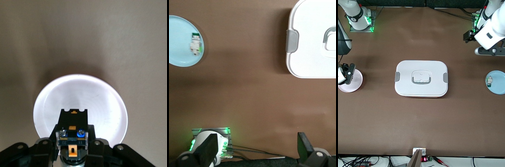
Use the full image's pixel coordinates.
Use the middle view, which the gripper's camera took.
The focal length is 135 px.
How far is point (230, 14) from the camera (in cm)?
48.9
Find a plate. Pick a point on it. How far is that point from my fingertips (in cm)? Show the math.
Where the fingertips would meet: at (258, 135), depth ~ 16.4 cm
Plate: at (172, 38), depth ~ 50.6 cm
Ahead = object depth - fingertip depth = 50.6 - 16.4 = 34.2 cm
Right of the fingertips ~ -34.9 cm
Down from the fingertips ~ -23.9 cm
Distance = sqrt(ahead**2 + right**2 + down**2) = sqrt(34.2**2 + (-34.9)**2 + (-23.9)**2) = 54.4 cm
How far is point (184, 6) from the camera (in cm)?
46.8
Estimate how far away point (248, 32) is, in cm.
51.9
